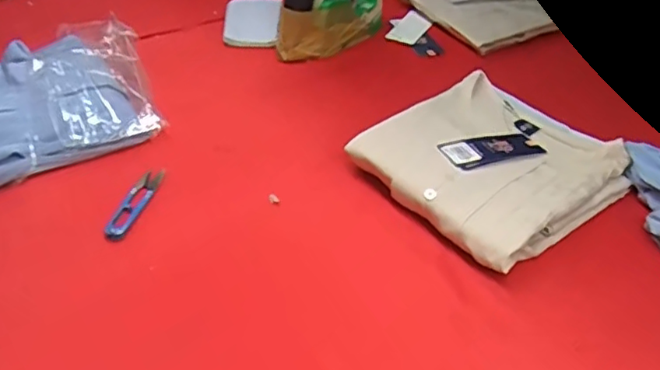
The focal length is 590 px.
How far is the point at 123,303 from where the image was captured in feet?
1.724

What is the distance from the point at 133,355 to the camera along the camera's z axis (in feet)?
1.648

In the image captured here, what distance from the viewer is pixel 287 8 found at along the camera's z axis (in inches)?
31.07

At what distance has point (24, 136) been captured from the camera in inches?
24.19

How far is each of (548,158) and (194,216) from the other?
0.389 m

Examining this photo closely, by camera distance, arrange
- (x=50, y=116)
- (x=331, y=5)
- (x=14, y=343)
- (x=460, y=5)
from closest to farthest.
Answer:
(x=14, y=343), (x=50, y=116), (x=331, y=5), (x=460, y=5)

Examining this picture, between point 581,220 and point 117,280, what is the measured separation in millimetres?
463

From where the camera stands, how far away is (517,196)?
0.596 meters

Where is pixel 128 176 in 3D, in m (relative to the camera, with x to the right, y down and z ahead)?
(-0.214, -0.009, 0.625)

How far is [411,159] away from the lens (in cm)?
61.8

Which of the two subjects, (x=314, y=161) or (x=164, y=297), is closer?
(x=164, y=297)

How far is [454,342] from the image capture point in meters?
0.502

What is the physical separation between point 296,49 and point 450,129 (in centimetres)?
27.2

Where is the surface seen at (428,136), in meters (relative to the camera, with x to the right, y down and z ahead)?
(0.109, -0.054, 0.651)

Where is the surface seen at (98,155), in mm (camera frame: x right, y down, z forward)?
(-255, -32, 650)

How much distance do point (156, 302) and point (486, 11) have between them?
26.77 inches

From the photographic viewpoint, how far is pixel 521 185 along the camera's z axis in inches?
24.14

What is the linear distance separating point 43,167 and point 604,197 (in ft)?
1.963

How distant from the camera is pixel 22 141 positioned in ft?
2.002

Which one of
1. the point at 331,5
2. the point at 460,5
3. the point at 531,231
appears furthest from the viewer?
the point at 460,5

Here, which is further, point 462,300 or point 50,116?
point 50,116

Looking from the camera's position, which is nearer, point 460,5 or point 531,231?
point 531,231

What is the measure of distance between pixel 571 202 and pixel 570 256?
0.057 metres
